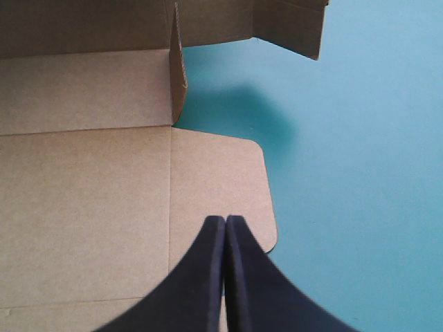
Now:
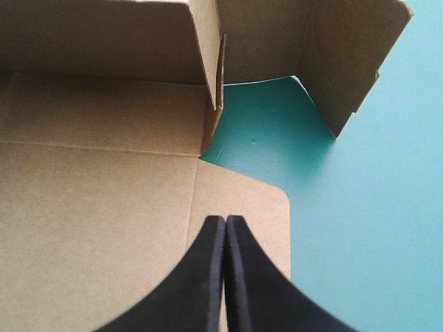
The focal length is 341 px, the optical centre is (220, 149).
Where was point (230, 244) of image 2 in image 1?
on the gripper
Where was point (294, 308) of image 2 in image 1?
on the gripper
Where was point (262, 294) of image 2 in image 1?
on the gripper
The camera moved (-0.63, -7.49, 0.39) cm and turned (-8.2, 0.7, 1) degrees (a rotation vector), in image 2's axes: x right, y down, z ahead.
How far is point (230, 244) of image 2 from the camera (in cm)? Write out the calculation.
Match in image 1: it moves with the camera, so can't triangulate
Estimated depth: about 9.7 cm
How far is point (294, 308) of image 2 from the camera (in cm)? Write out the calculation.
Match in image 1: it moves with the camera, so can't triangulate
Estimated depth: about 6.8 cm
